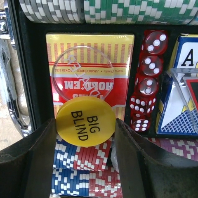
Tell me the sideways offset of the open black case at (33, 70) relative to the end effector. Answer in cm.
3.8 left

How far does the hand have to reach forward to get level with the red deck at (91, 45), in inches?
1.6

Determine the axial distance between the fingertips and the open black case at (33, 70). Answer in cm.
2.5

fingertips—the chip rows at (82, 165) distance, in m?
0.044

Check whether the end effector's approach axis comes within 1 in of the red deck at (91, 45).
no

